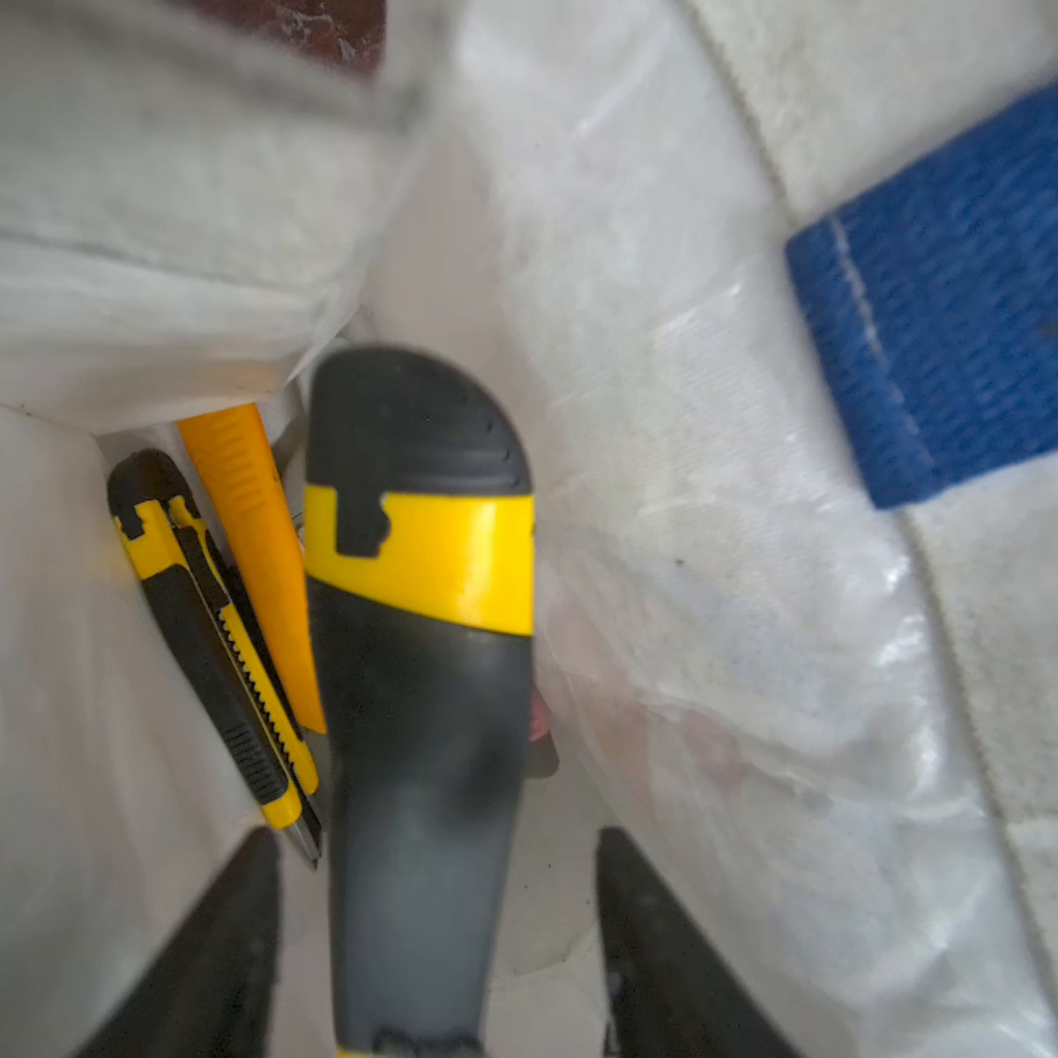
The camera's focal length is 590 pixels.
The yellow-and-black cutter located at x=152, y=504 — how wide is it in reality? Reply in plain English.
28 millimeters
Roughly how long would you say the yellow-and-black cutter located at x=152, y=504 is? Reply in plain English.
About 158 millimeters.
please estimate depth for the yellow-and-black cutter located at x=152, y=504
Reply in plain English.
213 millimeters or so.
